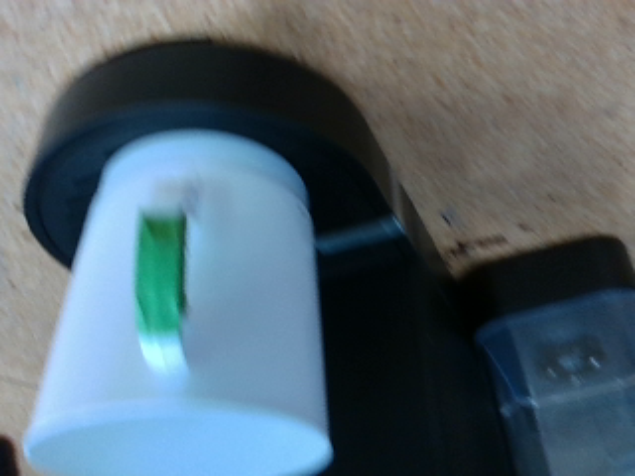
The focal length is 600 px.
Estimate the camera's range to point (217, 189). I need it in inches. Leave out the unit.
6.2
Tell me how much more distant point (366, 104) is than point (245, 223). I need it in inches. Leave out the unit.
2.0
Farther one, point (213, 141) or point (316, 429)?
point (213, 141)
Report the depth value at point (610, 439). I need it in inches. Leave out the unit.
10.4
How far back from the lens is point (417, 401)? I need it in inches. Leave out the unit.
7.9
What is the Euclidean distance between point (245, 223) and point (417, 401)? I need it in inches. Leave out the unit.
3.5
